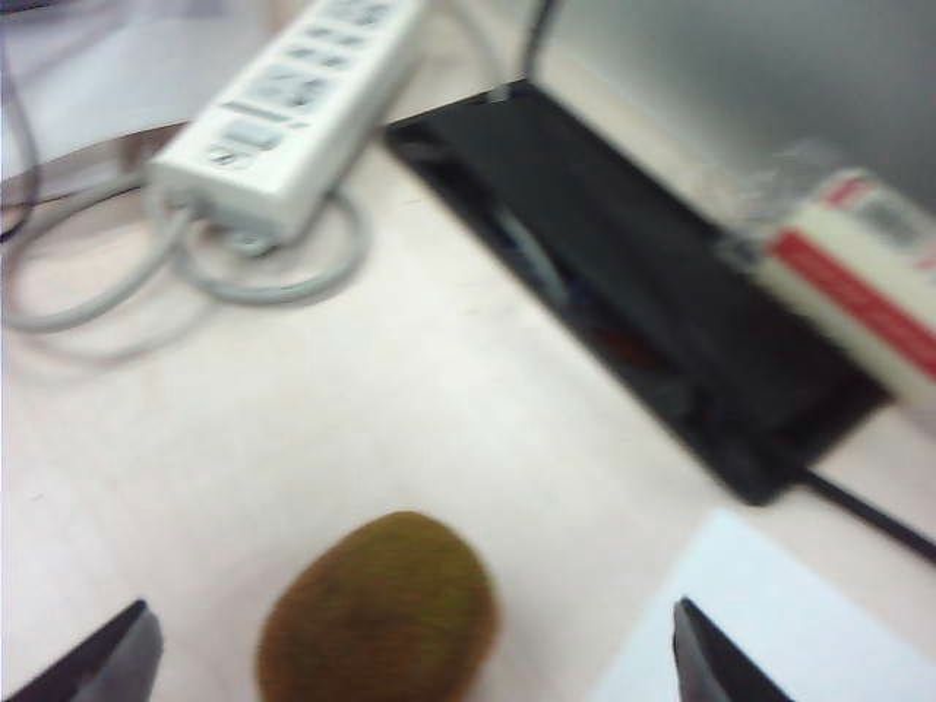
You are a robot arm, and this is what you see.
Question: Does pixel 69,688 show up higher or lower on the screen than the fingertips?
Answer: lower

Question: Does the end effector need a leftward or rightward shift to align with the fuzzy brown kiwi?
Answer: left

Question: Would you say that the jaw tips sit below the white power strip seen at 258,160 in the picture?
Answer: yes

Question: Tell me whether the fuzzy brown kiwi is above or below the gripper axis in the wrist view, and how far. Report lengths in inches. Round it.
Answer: down 3 inches

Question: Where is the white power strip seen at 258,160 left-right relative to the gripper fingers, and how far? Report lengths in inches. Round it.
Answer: left 3 inches

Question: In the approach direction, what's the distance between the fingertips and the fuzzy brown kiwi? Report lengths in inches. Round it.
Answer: approximately 2 inches

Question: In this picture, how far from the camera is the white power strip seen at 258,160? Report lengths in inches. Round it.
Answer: approximately 11 inches

